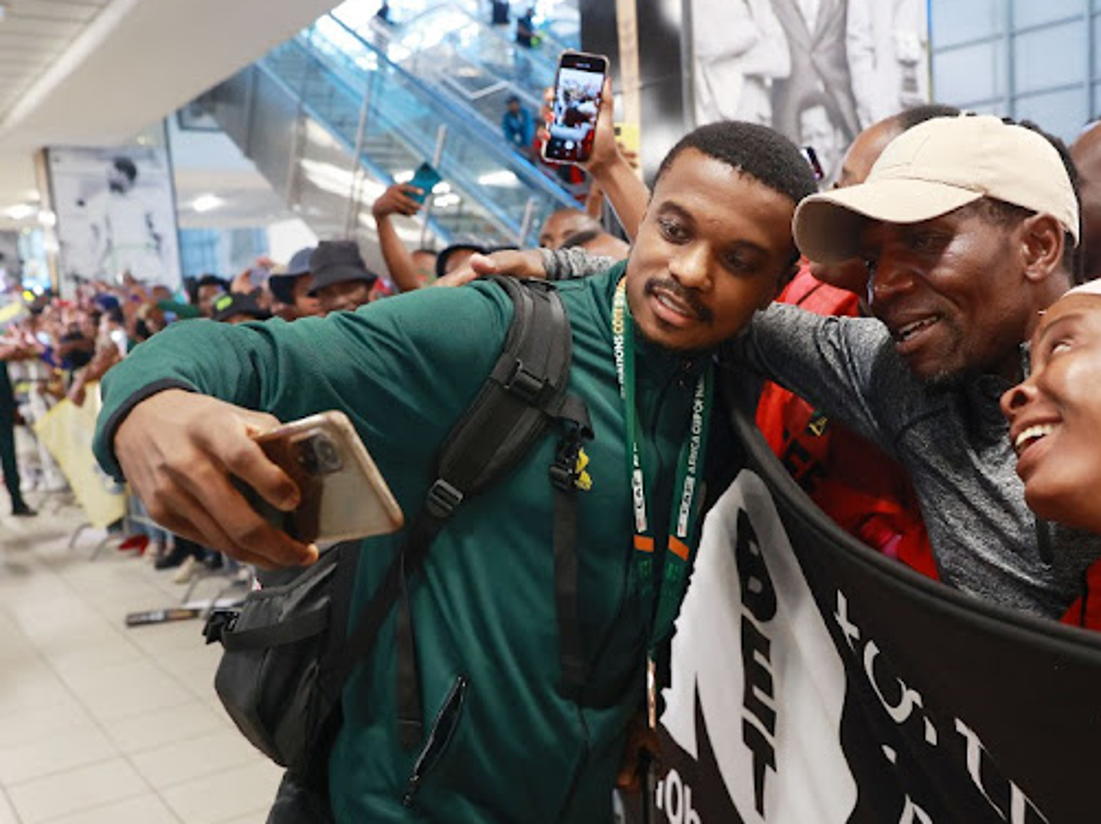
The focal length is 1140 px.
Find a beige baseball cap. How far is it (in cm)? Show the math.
Position in the image: (941, 182)
Opposite edges: (797, 215), (1058, 156)
Apparent size = √((1058 - 797)² + (215 - 156)²) = 268 px
Real size ≈ 24.6 cm
Depth = focal length × real size / apparent size = 1140 × 24.6 / 268 = 104.6 cm
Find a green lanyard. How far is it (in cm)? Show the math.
Position in the image: (639, 478)
Opposite edges: (621, 281), (674, 623)
Apparent size = √((674 - 621)² + (623 - 281)²) = 346 px
Real size ≈ 37.7 cm
Depth = focal length × real size / apparent size = 1140 × 37.7 / 346 = 124.2 cm
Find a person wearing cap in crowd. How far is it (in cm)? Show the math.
Position in the image: (931, 334)
Opposite edges: (882, 150), (1023, 610)
Apparent size = √((1023 - 882)² + (610 - 150)²) = 481 px
Real size ≈ 44.2 cm
Depth = focal length × real size / apparent size = 1140 × 44.2 / 481 = 104.8 cm
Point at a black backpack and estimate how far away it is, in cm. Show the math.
Position in the image: (316, 601)
Opposite edges: (255, 741), (571, 334)
Apparent size = √((571 - 255)² + (741 - 334)²) = 515 px
Real size ≈ 56.5 cm
Depth = focal length × real size / apparent size = 1140 × 56.5 / 515 = 125.1 cm
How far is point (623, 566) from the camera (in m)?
1.235
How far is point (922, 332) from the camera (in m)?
1.039
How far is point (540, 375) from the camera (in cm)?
115.5
